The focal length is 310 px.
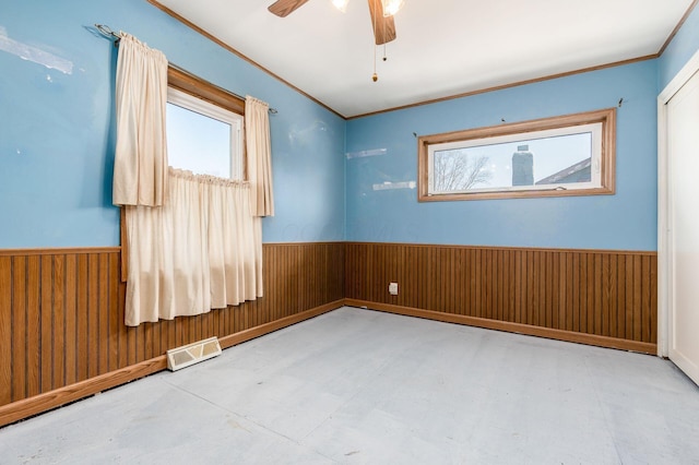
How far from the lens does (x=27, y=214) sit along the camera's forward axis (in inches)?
64.7

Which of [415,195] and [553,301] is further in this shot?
[415,195]

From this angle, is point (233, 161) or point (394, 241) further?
point (394, 241)

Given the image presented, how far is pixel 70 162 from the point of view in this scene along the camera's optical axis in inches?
70.2

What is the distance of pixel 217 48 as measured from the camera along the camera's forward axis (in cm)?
257

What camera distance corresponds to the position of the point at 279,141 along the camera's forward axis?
3221 mm

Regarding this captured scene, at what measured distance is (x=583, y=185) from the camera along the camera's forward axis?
9.55 ft

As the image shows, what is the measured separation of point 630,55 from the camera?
263cm

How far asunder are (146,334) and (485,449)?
7.18ft

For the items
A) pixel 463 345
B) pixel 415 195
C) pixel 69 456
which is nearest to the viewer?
pixel 69 456

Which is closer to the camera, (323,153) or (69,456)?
(69,456)

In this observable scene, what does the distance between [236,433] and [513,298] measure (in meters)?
2.81

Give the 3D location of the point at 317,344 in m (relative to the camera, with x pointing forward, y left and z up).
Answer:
(2.77, 0.29, -1.01)

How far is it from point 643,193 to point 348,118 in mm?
3263

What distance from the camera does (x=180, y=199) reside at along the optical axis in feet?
7.52

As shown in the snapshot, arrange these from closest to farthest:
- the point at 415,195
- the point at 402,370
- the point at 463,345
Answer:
the point at 402,370, the point at 463,345, the point at 415,195

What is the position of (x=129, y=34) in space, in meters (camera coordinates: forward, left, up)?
(1.99, 1.43, 1.29)

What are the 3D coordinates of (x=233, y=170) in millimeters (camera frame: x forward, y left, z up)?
(2852, 1085, 576)

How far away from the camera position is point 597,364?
238 cm

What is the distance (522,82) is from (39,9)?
12.3ft

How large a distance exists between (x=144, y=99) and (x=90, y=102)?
29cm

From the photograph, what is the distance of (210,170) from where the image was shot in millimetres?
2648

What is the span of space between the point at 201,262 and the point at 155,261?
1.13ft
